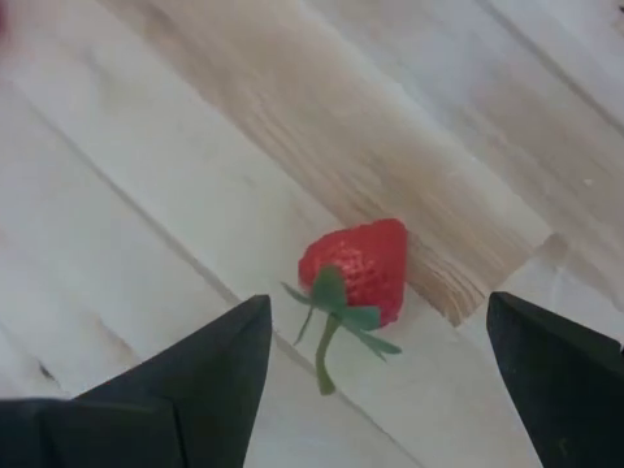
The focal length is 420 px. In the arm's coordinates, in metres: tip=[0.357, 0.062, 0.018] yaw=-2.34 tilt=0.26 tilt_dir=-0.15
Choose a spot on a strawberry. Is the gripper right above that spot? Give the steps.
Strawberry: at (355, 272)
Going straight down, the gripper lands at: (383, 300)
Gap right in the image ≈ -0.008 m
Gap up in the image ≈ 0.009 m
Image right, in the arm's axes = (cos(yaw), sin(yaw)) = (cos(-2.34), sin(-2.34)) = (-0.696, -0.718)
Image up, in the arm's axes = (-sin(yaw), cos(yaw)) = (0.718, -0.696)
Move = gap right × image right + gap up × image up = -0.008 × (-0.696, -0.718) + 0.009 × (0.718, -0.696) = (0.012, -0.001) m
New position = tip + move = (0.357, 0.062) + (0.012, -0.001) = (0.369, 0.061) m
Distance to move = √(0.012² + (-0.001)²) = 0.012 m
Lined up (within 0.02 m)? 0.012 < 0.02, so yes
